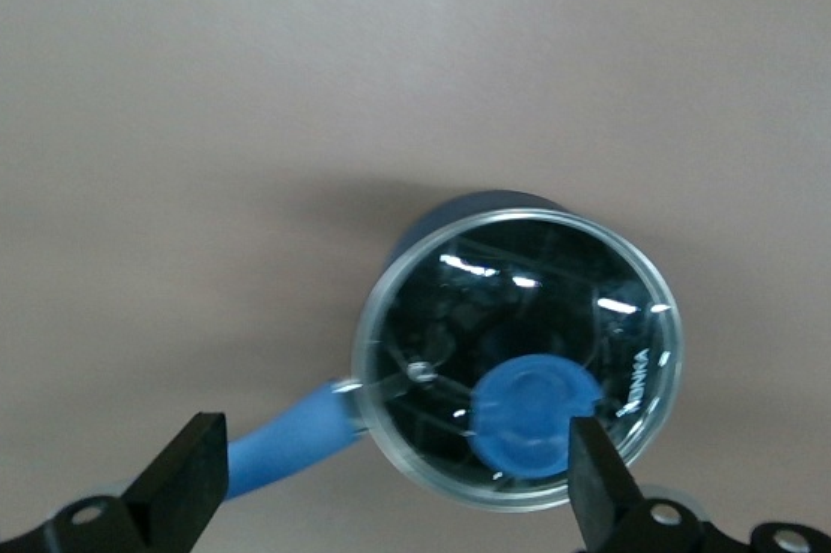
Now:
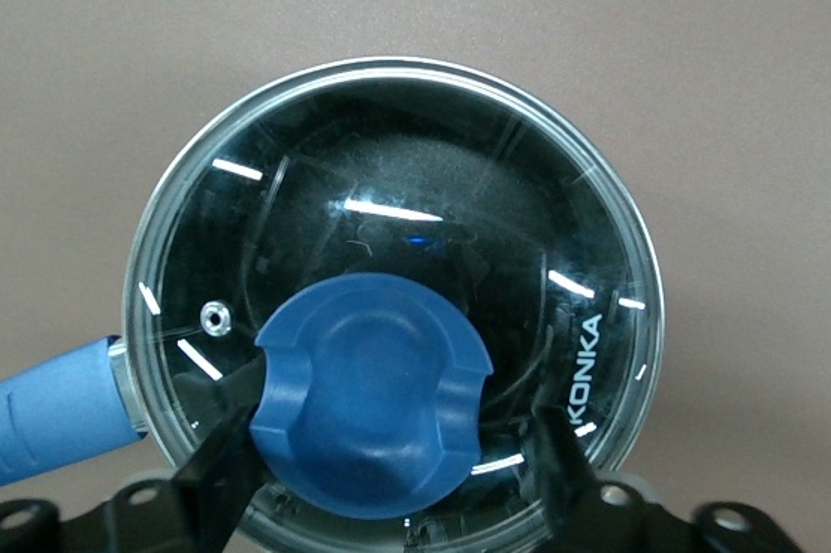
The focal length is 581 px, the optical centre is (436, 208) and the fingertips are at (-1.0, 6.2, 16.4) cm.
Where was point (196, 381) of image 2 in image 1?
[402, 406]
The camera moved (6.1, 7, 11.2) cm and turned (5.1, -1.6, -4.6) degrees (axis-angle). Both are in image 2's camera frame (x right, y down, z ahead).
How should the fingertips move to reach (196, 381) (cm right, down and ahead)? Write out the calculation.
Match in image 1: (402, 406)
Lens distortion: small
Corrected for the turn = (402, 406) rotated by (-5.1, 1.6, 4.6) degrees = (399, 462)
Parallax in x = 399 − 196 = 203 px
Pixels from centre = 399 − 436 = -37 px
Depth = (focal length × move right − pixels from centre × move ahead) / parallax = (581 × 6.1 − (-37) × 11.2) / 203 = (3544.1 − (-414.4)) / 203 = 3958.5 / 203 = 19.5 cm
Right of the camera = (x − centre x) × depth / focal length = (196 − 436) × 19.5 / 581 = -8.1 cm
Down from the camera = (y − centre y) × depth / focal length = (381 − 208) × 19.5 / 581 = 5.8 cm
Offset = (right, down, depth) − fingertips = (-8.1, 5.8, 19.5) − (-1.0, 6.2, 16.4) = (-7.1, -0.4, 3.1) cm
Between the fingers? no
